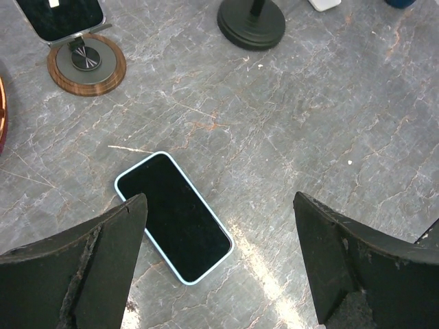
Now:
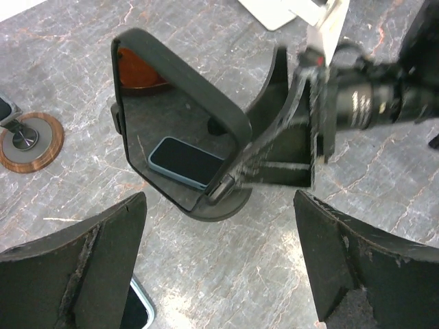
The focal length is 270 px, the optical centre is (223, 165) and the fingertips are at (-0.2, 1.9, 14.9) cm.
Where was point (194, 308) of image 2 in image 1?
[266, 239]
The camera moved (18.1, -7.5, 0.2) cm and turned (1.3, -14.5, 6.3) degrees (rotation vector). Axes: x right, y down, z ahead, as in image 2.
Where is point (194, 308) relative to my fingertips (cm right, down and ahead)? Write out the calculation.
Same point in image 1: (266, 239)
Lens distortion: small
With the camera's turn undone = (266, 239) rotated by (-1.3, 14.5, -6.3) degrees = (350, 242)
Shift in x = 350 - 194 = 156 px
Pixels from centre = 350 - 223 = 127 px
Depth = (focal length * move right - pixels from centre * move ahead) / shift = (270 * 18.1 - 127 * 0.2) / 156 = (4887 - 25.4) / 156 = 4861.6 / 156 = 31.2 cm
Right of the camera = (x - centre x) * depth / focal length = (194 - 223) * 31.2 / 270 = -3.4 cm
Down from the camera = (y - centre y) * depth / focal length = (308 - 165) * 31.2 / 270 = 16.5 cm
Offset = (right, down, depth) - fingertips = (-3.4, 16.5, 31.2) - (-0.2, 1.9, 14.9) = (-3.2, 14.6, 16.3) cm
Is that point where the fingertips would close? no
